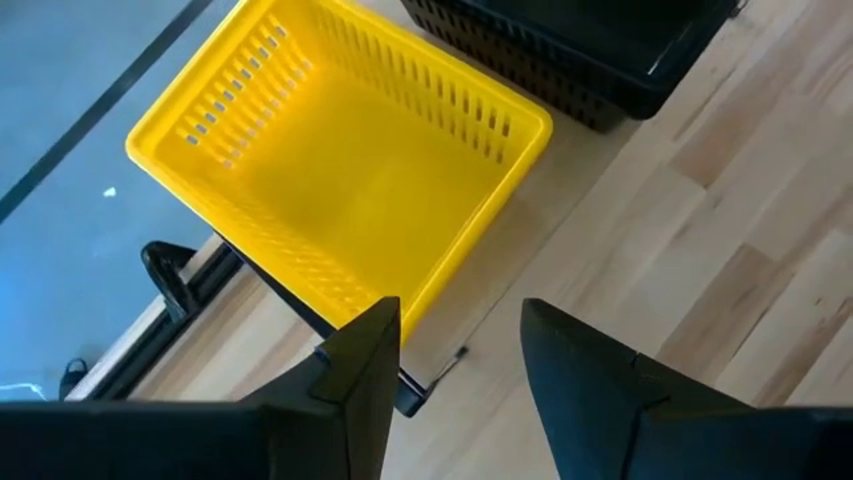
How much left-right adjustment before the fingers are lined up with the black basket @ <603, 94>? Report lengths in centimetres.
6.8 cm right
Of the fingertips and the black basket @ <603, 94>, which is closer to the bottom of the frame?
the fingertips
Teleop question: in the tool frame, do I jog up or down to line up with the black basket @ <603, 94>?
up
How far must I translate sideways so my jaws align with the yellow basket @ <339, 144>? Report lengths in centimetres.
6.2 cm left
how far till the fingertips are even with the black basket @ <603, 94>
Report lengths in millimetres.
roughly 109 mm
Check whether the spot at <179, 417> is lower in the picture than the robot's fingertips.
yes
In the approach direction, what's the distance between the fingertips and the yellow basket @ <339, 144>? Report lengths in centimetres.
roughly 15.4 cm
